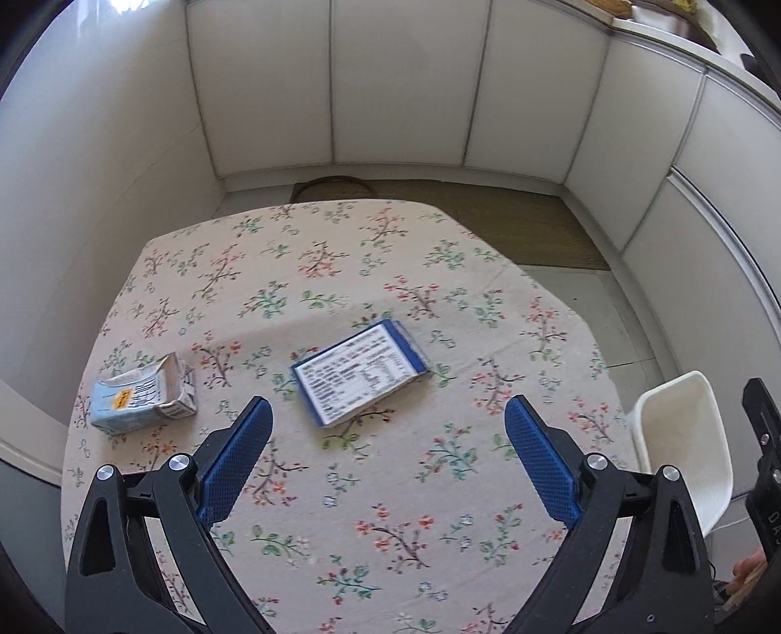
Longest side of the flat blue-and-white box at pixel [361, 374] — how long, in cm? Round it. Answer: 10
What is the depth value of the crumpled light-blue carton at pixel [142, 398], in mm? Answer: 189
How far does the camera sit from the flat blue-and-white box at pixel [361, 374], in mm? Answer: 230
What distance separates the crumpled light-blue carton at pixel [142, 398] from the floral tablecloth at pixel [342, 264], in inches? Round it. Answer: 10
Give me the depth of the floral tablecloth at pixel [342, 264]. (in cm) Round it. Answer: 31
